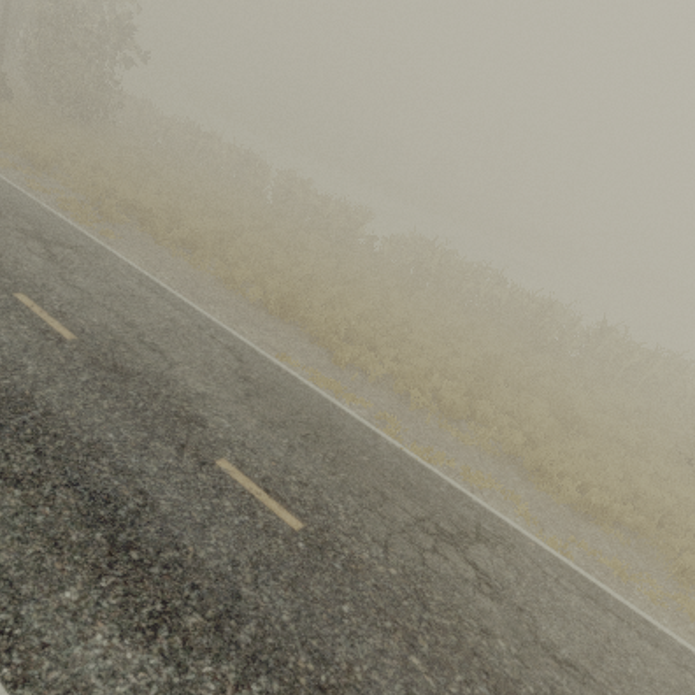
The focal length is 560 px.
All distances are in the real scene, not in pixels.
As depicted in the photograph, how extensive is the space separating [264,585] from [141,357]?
4907 mm

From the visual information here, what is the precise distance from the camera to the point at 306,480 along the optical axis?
774 cm

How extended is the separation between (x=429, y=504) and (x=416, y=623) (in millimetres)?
2612

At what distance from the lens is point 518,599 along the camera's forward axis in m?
7.15

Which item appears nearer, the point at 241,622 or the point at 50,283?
the point at 241,622

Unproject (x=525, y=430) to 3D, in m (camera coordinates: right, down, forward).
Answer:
(4.17, 2.04, 13.42)

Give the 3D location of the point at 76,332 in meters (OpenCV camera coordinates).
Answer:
(-4.47, -0.21, 9.06)

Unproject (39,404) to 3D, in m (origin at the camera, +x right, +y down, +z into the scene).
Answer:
(-4.02, 0.76, 7.02)

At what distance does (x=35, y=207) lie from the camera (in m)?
14.2

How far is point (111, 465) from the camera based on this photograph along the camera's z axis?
6.47 m

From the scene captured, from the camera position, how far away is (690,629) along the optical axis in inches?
335

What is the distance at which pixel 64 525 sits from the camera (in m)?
5.43

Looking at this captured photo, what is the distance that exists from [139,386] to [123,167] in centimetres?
1562

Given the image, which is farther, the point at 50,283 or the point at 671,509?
the point at 671,509

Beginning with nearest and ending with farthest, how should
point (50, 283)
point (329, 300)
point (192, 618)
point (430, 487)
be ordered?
point (192, 618) < point (430, 487) < point (50, 283) < point (329, 300)

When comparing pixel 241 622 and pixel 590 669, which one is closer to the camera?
pixel 241 622

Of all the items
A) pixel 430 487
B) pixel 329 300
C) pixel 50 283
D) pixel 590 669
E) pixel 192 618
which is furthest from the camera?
pixel 329 300

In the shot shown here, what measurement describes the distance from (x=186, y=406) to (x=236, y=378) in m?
1.62

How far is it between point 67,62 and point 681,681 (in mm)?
29019

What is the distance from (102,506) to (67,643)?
172 cm
